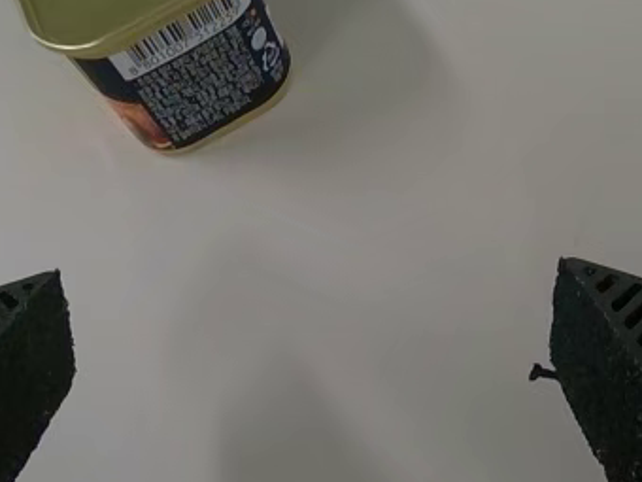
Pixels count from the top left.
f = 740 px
**Question:** What is the true 3D distance from the spot at pixel <625, 395> to the spot at pixel <382, 182>? (in millimetres) Format: JSON
**Answer:** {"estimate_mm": 112}

**Question:** What distance is there between the spot at pixel <435, 188> and the spot at pixel <146, 137>? (in millimetres) Format: JSON
**Answer:** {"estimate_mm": 81}

**Question:** How far away does the spot at pixel <635, 458> sit from the point where this was shot? (in millimetres) Format: JSON
**Answer:** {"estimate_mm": 91}

